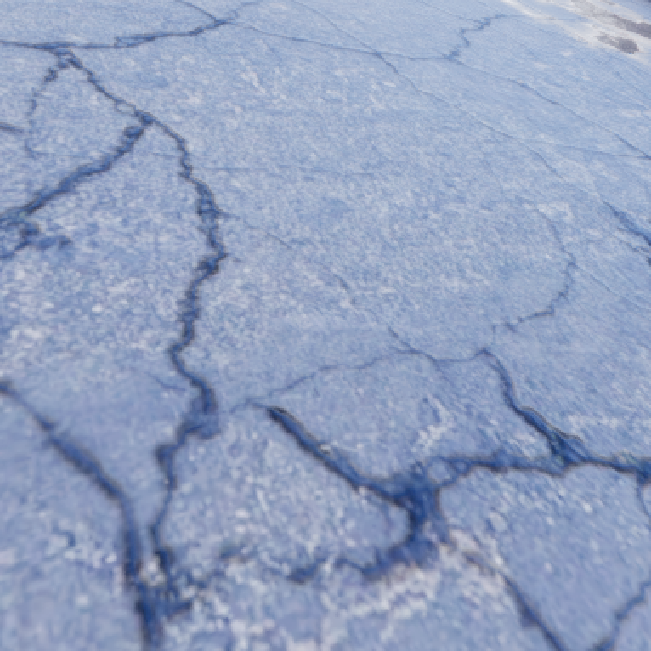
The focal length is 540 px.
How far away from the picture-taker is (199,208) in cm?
114

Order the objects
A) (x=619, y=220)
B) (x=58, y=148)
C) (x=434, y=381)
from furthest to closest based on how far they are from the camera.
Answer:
(x=619, y=220), (x=58, y=148), (x=434, y=381)

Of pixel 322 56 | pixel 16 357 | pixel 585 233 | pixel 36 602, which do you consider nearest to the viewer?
pixel 36 602

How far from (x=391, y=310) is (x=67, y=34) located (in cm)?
130

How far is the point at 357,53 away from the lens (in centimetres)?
206

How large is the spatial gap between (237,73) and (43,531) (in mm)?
1429

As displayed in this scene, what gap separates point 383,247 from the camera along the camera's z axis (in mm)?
1196

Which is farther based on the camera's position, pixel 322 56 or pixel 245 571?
pixel 322 56

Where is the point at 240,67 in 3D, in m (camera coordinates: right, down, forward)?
(-0.27, -0.82, 1.70)

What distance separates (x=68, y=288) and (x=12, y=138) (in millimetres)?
479

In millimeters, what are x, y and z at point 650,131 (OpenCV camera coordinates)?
(1410, -844, 2266)

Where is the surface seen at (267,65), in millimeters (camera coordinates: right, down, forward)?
(-188, -861, 1760)

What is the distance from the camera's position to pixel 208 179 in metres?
1.22

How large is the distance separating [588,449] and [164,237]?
860 millimetres

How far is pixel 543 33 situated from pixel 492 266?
8.62 feet

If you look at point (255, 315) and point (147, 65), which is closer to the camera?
point (255, 315)

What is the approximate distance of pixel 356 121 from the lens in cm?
162

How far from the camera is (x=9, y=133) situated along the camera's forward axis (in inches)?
45.8

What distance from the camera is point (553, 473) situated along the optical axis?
0.87 metres

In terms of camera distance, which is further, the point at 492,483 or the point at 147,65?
the point at 147,65

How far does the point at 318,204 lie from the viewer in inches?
49.4

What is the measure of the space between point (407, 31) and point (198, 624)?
2536mm

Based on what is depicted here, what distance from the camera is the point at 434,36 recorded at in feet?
8.16
